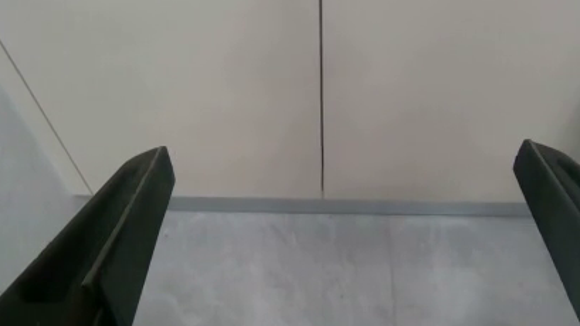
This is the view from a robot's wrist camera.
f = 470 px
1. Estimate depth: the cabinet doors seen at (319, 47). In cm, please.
54.9cm
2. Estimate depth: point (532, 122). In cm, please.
61.4cm
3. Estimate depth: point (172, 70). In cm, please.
58.2cm
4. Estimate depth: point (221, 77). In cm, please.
58.7cm
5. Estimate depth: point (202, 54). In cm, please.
56.3cm
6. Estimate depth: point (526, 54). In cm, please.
54.0cm
